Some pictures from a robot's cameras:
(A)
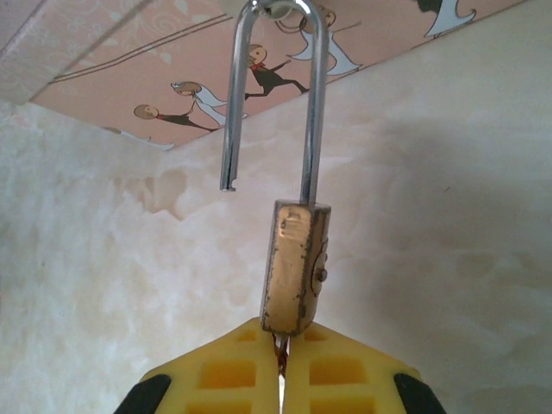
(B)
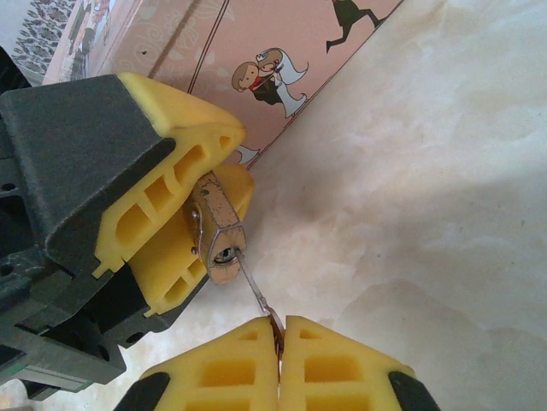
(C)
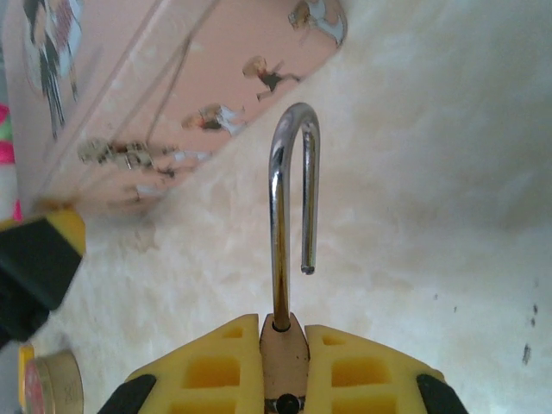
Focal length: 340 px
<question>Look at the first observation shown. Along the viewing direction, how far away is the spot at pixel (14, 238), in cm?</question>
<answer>~31.7 centimetres</answer>
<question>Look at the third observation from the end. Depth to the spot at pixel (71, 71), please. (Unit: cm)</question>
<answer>~11.9 centimetres</answer>
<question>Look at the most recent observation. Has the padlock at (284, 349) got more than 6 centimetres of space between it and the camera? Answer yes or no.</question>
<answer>yes</answer>
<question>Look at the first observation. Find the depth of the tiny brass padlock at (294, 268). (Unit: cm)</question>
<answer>~7.0 centimetres</answer>
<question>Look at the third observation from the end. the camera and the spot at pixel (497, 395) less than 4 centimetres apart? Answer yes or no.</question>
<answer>no</answer>
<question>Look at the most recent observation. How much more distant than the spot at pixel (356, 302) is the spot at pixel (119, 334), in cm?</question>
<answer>~17.5 centimetres</answer>
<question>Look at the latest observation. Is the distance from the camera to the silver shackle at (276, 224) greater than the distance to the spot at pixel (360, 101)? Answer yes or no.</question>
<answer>no</answer>
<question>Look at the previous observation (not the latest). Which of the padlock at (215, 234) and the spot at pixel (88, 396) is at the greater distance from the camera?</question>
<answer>the spot at pixel (88, 396)</answer>
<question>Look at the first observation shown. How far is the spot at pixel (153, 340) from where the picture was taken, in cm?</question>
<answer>~17.3 centimetres</answer>
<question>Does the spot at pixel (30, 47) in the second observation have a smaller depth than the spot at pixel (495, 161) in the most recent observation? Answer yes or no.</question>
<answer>no</answer>
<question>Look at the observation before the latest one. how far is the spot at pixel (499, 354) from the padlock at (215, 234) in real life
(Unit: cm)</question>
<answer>~8.4 centimetres</answer>
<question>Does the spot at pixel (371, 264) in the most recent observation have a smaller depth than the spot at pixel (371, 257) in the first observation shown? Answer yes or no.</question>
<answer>no</answer>
